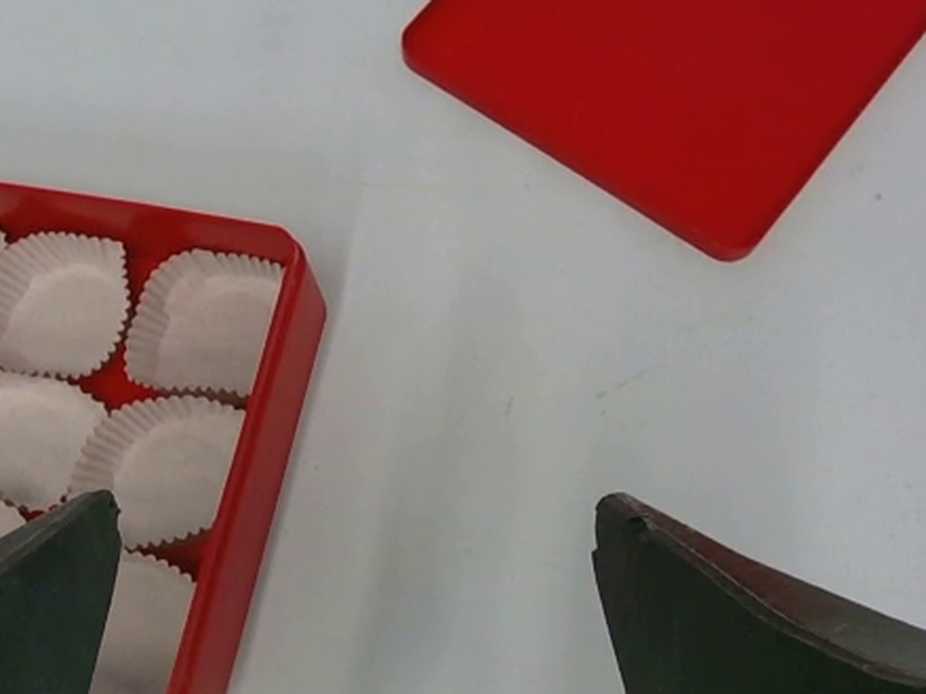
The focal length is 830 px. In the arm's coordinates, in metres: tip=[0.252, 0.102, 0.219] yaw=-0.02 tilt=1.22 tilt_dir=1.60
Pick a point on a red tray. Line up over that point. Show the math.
Red tray: pixel (689, 53)
Spot straight below the gripper: (429, 612)
Error right in the image ≈ 0.134 m
Error up in the image ≈ 0.256 m
Image right, in the arm's axes = (cos(yaw), sin(yaw)) = (cos(-0.02), sin(-0.02)) = (1.000, -0.020)
Image up, in the arm's axes = (-sin(yaw), cos(yaw)) = (0.020, 1.000)
Move = error right × image right + error up × image up = 0.134 × (1.000, -0.020) + 0.256 × (0.020, 1.000) = (0.139, 0.253) m
New position = tip + move = (0.252, 0.102) + (0.139, 0.253) = (0.391, 0.355) m
Distance to move = √(0.139² + 0.253²) = 0.289 m
Lined up before the move (within 0.02 m)? 0.289 ≥ 0.02, so no
